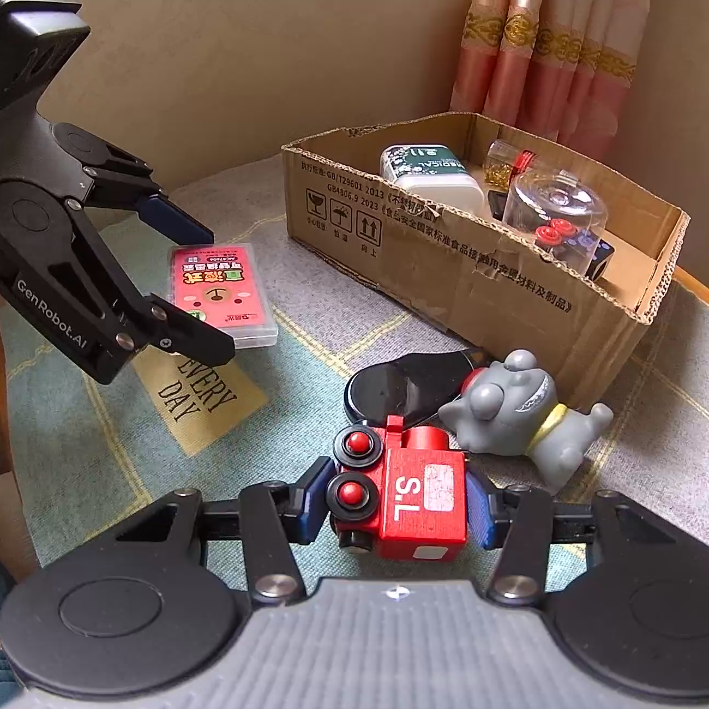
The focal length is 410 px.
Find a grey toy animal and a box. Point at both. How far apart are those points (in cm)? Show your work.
Grey toy animal: pixel (506, 412), depth ~ 17.4 cm
Box: pixel (461, 269), depth ~ 20.7 cm
Offset across the image ~ 7.3 cm
Depth offset = 20.7 - 17.4 = 3.3 cm
Total distance = sqrt(offset across the image**2 + depth offset**2) = sqrt(7.3**2 + 3.3**2) = 8.0 cm
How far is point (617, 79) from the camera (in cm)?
60.7
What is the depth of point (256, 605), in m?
0.05
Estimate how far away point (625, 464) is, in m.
0.20
